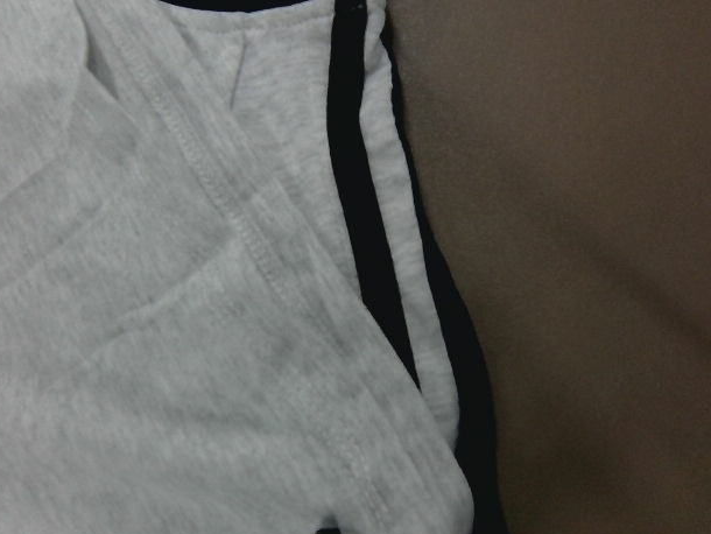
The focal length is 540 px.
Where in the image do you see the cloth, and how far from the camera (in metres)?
[159, 341], 0.173 metres

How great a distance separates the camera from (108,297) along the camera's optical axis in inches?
7.06

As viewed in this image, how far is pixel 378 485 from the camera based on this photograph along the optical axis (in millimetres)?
151

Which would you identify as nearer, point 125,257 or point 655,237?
point 655,237

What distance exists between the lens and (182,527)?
0.531 ft

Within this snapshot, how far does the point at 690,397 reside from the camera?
0.144m

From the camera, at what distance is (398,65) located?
0.173 m

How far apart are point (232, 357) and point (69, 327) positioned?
6.0cm

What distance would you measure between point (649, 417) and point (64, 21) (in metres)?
0.235

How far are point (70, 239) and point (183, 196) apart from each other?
0.144 ft

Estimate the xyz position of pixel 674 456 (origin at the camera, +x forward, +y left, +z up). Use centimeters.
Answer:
(14.3, -8.5, -5.0)

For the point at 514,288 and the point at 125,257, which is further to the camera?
the point at 125,257

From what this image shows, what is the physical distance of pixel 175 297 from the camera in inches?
6.86

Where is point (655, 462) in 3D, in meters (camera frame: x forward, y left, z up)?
(0.143, -0.080, -0.052)

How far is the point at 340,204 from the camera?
0.550 feet

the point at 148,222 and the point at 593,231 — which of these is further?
the point at 148,222

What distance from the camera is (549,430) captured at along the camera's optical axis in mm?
149

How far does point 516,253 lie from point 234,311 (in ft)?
0.288
